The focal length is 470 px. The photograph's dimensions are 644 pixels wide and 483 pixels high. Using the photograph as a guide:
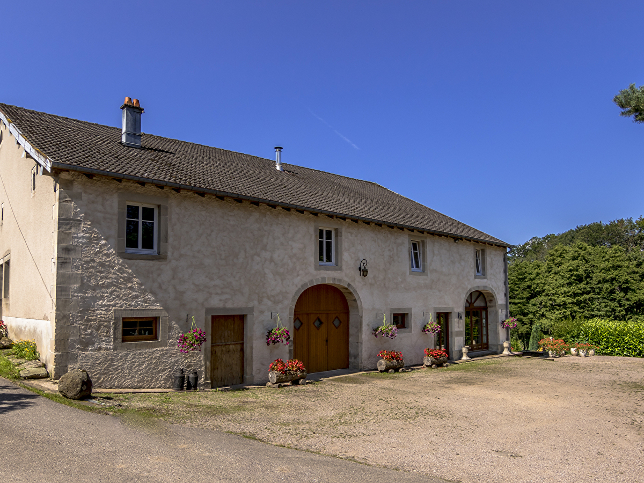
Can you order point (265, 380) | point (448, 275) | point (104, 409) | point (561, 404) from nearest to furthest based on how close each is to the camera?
point (104, 409)
point (561, 404)
point (265, 380)
point (448, 275)

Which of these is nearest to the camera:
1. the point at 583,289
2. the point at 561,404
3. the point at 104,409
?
the point at 104,409

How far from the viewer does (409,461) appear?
6153 mm

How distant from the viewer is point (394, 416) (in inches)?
343

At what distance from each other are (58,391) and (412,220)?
12.1m

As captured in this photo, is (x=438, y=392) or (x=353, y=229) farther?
(x=353, y=229)

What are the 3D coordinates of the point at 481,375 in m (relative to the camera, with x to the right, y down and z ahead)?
(4.82, 4.05, 14.07)

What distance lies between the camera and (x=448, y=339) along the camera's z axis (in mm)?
18108

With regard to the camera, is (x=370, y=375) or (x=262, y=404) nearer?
(x=262, y=404)

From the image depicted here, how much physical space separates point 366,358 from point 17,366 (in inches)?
359

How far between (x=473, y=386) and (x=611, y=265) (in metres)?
25.1

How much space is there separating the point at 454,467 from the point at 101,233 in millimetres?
7999

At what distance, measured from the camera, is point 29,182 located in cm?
1220

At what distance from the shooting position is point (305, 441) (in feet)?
22.8

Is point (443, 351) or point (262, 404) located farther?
point (443, 351)

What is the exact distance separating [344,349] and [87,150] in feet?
29.8

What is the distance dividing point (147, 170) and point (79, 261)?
8.27 ft

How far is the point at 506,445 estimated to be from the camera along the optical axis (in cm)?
693

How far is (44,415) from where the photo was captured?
23.7 ft

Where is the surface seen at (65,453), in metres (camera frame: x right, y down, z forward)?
(-2.98, 2.48, 5.65)

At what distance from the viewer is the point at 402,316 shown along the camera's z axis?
644 inches

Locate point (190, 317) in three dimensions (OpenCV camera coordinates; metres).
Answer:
(-2.99, 1.75, 10.92)

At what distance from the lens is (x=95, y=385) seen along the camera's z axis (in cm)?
955
